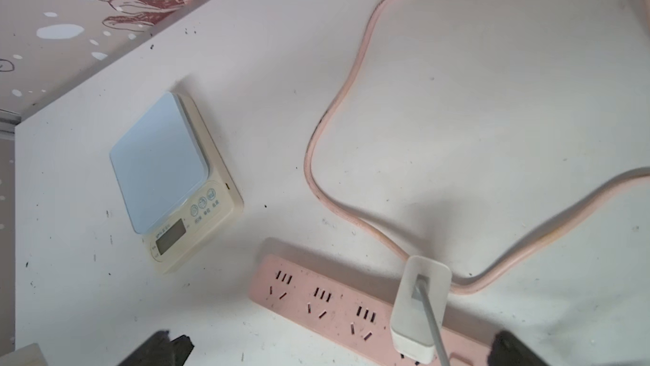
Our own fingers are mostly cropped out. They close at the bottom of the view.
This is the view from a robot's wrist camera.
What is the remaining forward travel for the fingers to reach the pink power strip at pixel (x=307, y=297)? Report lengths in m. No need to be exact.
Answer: 0.15
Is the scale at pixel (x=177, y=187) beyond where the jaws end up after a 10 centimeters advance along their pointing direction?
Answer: yes
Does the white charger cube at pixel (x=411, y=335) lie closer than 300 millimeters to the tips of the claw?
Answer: yes
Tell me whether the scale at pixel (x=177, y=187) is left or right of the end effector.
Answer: left
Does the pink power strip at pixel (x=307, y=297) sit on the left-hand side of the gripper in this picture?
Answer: yes
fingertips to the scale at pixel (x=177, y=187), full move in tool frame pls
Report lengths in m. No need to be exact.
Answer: left: 0.18, then down: 0.10, then forward: 0.25
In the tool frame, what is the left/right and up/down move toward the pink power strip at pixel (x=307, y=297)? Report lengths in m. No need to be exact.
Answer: left: 0.02, then down: 0.15
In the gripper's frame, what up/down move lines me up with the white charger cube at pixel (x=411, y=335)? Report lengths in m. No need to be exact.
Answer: down: 0.10
